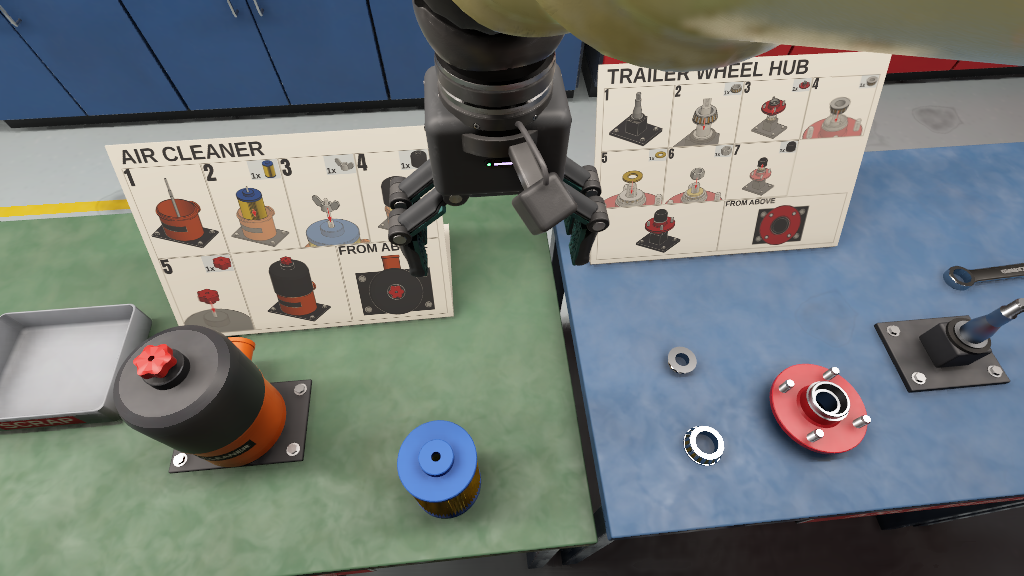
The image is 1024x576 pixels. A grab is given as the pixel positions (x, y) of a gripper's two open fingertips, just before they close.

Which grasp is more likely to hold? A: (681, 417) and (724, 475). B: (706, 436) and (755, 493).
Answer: A

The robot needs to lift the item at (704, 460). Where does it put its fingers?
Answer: [[682, 423], [722, 469]]

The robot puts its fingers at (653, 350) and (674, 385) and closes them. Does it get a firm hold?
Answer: No

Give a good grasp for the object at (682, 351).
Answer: [[661, 349], [699, 376]]

